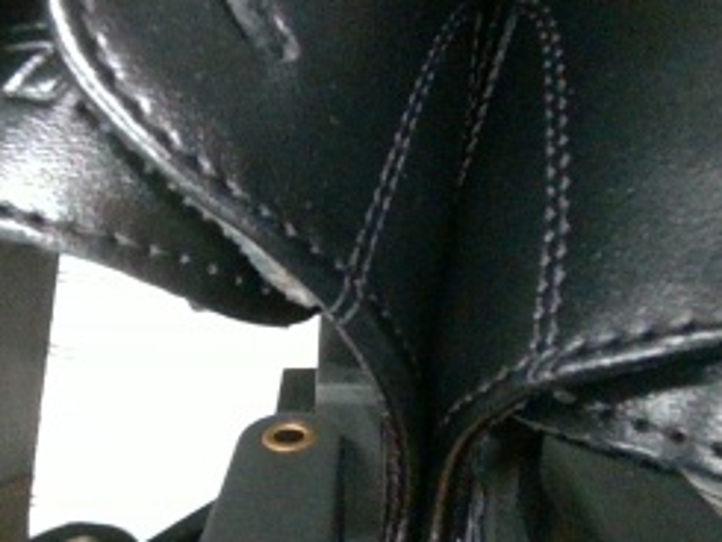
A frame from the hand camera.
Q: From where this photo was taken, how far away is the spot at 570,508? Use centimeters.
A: 6.4 centimeters
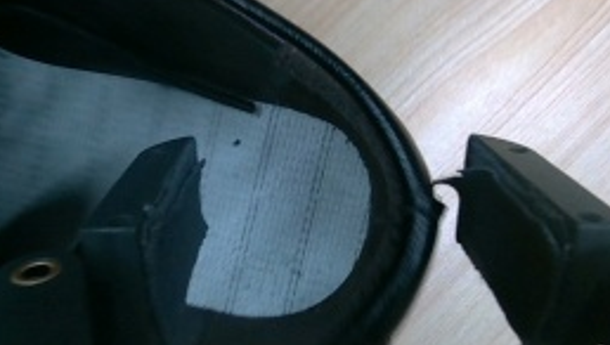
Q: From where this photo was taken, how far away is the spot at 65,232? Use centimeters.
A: 16.7 centimeters
